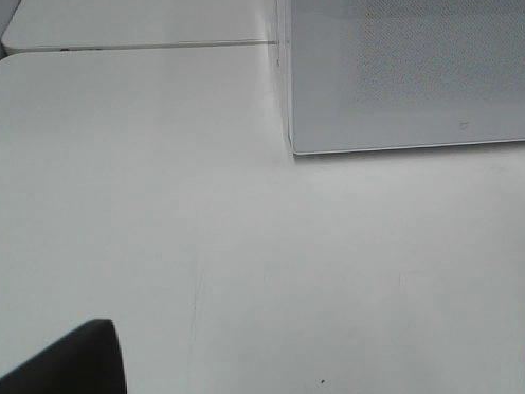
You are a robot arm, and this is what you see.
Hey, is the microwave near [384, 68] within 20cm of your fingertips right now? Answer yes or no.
no
